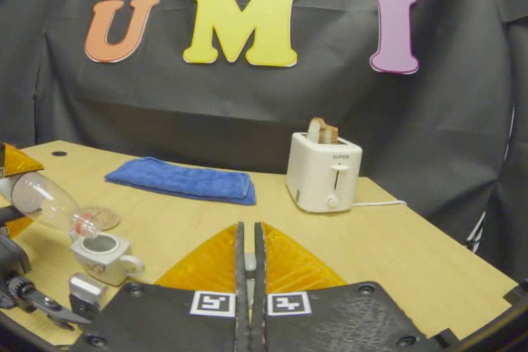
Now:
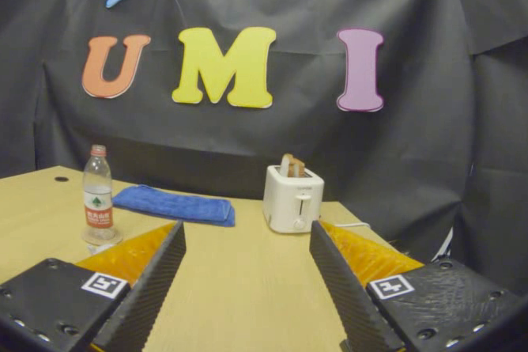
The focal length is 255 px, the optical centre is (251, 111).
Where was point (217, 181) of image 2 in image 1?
[233, 153]
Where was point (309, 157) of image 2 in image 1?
[339, 123]
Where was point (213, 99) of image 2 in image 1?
[230, 57]
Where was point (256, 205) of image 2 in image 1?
[278, 180]
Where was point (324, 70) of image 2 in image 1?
[354, 27]
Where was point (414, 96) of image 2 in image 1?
[450, 60]
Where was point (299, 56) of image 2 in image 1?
[325, 12]
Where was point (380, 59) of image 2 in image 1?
[413, 19]
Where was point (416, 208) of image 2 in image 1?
[451, 185]
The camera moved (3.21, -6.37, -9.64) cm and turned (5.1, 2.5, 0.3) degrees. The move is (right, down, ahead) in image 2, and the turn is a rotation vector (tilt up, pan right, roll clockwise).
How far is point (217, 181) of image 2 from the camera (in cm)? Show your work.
Match in image 1: (233, 153)
Lens distortion: too large to triangulate
Depth: about 84.3 cm
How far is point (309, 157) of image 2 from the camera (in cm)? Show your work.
Match in image 1: (339, 123)
Lens distortion: too large to triangulate
Depth: about 80.3 cm
